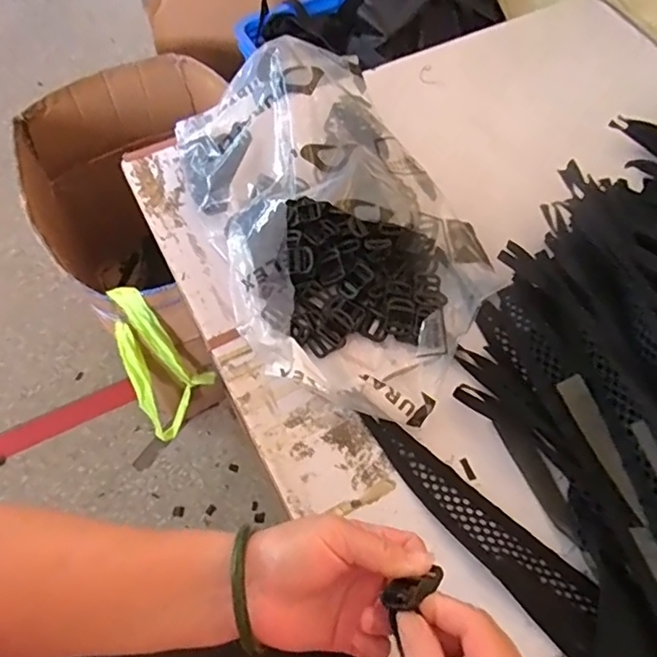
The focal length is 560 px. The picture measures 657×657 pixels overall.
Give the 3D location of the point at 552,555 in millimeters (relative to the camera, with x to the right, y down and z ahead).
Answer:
(176, 179, 437)

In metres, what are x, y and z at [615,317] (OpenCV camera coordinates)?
(0.233, -0.009, 0.451)

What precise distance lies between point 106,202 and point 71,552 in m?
1.123

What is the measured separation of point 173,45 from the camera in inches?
43.65

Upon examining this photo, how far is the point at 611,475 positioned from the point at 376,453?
18.0 cm

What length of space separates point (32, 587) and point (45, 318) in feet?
3.902

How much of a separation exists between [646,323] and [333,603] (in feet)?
1.024

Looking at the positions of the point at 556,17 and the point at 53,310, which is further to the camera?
the point at 53,310

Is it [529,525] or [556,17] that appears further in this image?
[556,17]

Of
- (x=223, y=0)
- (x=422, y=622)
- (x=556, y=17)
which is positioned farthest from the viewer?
(x=223, y=0)

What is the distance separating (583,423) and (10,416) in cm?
122.0

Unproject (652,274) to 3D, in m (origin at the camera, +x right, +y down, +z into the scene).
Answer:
(0.250, -0.042, 0.429)

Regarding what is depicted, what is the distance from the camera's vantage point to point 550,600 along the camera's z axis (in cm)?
41.2

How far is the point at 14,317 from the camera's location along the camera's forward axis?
138.7 centimetres

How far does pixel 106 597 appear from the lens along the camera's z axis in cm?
31.0

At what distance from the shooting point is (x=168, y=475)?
3.907 ft

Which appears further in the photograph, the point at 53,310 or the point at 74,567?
the point at 53,310

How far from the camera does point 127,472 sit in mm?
1189

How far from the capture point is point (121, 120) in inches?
45.45

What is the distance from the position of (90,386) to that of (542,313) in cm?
109.3

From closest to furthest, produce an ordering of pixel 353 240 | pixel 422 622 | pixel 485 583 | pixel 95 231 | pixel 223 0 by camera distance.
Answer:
1. pixel 422 622
2. pixel 485 583
3. pixel 353 240
4. pixel 223 0
5. pixel 95 231

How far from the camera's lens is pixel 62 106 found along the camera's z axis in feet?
3.438

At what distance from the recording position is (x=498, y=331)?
52.5 centimetres
